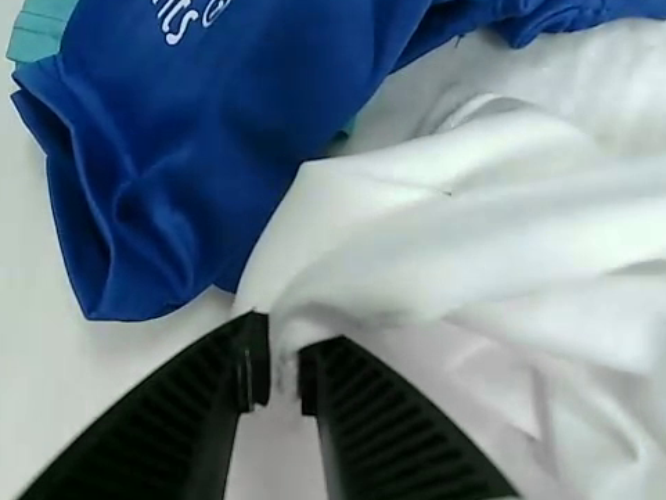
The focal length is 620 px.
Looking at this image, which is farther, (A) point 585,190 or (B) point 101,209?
(B) point 101,209

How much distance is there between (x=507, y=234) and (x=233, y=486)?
0.116 m

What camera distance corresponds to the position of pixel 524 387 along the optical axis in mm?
144

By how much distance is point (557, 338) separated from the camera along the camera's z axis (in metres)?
0.135

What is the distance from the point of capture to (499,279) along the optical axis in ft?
0.444

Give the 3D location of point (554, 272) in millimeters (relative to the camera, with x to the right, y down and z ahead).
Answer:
(47, 5, 134)

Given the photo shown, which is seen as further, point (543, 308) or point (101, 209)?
point (101, 209)

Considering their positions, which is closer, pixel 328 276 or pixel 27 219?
pixel 328 276

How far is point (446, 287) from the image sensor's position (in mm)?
136

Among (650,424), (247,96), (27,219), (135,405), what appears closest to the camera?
(135,405)

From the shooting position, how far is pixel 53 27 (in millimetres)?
242

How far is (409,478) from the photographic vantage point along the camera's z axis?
89 millimetres

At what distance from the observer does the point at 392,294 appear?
5.43 inches

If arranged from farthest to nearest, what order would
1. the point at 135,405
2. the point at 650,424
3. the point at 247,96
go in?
the point at 247,96, the point at 650,424, the point at 135,405

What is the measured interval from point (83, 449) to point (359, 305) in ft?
0.220

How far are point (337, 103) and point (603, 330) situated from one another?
0.081 metres

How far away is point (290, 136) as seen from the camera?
0.165m

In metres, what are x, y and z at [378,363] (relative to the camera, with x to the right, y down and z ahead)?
(0.009, 0.022, 0.119)

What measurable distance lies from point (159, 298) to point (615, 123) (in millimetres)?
132

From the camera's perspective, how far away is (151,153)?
7.65 inches

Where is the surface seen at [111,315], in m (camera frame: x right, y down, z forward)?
(-0.061, 0.018, 0.170)

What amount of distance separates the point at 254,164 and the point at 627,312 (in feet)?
0.319

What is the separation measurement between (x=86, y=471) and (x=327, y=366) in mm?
48
